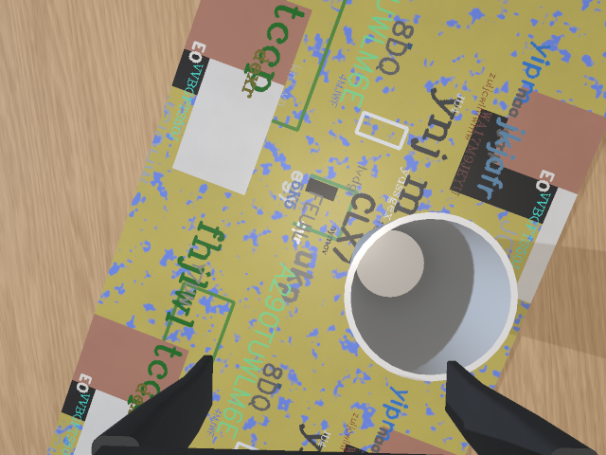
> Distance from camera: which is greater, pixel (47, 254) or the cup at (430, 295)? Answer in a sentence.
Checking pixel (47, 254) against the cup at (430, 295), the farther from the camera turns out to be pixel (47, 254).
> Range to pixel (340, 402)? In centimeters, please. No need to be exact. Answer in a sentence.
The depth of pixel (340, 402) is 28 centimeters.
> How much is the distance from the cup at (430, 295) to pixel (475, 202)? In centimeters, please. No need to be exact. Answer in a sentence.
Between the cup at (430, 295) and pixel (475, 202), the distance is 8 centimeters.
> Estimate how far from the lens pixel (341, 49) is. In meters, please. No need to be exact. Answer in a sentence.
Along the camera's viewing axis, pixel (341, 49) is 0.26 meters out.
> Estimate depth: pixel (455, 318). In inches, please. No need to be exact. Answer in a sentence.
The distance between the lens and pixel (455, 318) is 8 inches.
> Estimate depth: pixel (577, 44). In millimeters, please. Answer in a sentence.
The distance between the lens and pixel (577, 44) is 257 millimeters.
